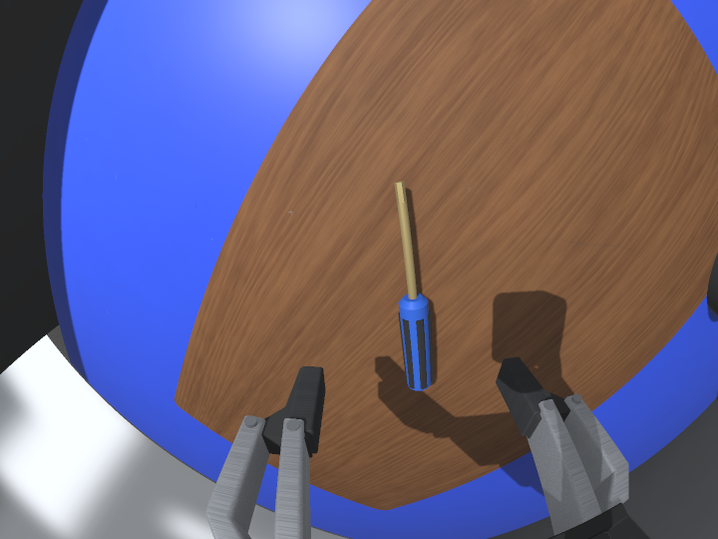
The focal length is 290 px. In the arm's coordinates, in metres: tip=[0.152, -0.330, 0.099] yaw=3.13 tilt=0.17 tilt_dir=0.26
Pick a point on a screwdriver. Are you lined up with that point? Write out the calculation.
Screwdriver: pixel (413, 311)
Going straight down, the gripper lands at: (417, 327)
Error right in the picture ≈ -0.003 m
Error up in the picture ≈ 0.010 m
Picture right, in the arm's axes = (cos(yaw), sin(yaw)) = (cos(3.13), sin(3.13)) = (-1.000, 0.012)
Picture up, in the arm's axes = (-sin(yaw), cos(yaw)) = (-0.012, -1.000)
Move = error right × picture right + error up × picture up = -0.003 × (-1.000, 0.012) + 0.010 × (-0.012, -1.000) = (0.003, -0.010) m
Goal = tip + move = (0.152, -0.330) + (0.003, -0.010) = (0.155, -0.340) m
Length of the move = √(0.003² + (-0.010)²) = 0.010 m
Lined up (within 0.02 m)? 0.010 < 0.02, so yes
